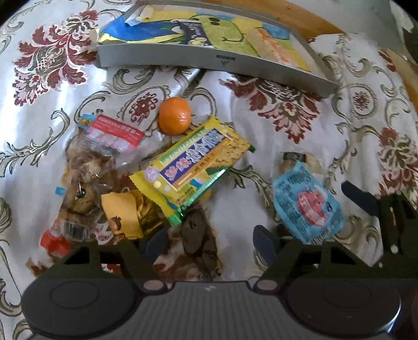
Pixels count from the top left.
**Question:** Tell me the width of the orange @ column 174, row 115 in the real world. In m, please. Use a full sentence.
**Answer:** A grasp on the orange @ column 174, row 115 requires a jaw opening of about 0.032 m.

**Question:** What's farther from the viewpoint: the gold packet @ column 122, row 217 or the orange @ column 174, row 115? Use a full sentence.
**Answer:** Of the pair the gold packet @ column 122, row 217 and the orange @ column 174, row 115, the one farther out is the orange.

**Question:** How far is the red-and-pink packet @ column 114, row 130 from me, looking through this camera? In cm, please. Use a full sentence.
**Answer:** The red-and-pink packet @ column 114, row 130 lies at roughly 16.9 cm from the camera.

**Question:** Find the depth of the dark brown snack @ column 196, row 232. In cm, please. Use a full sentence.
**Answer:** Looking through the camera, the dark brown snack @ column 196, row 232 is about 15.1 cm away.

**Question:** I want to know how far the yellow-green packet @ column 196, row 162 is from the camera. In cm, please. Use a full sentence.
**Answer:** The camera sees the yellow-green packet @ column 196, row 162 at a depth of 16.5 cm.

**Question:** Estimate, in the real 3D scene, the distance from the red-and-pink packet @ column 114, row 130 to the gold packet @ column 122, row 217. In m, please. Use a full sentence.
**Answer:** The actual distance between the red-and-pink packet @ column 114, row 130 and the gold packet @ column 122, row 217 is close to 0.086 m.

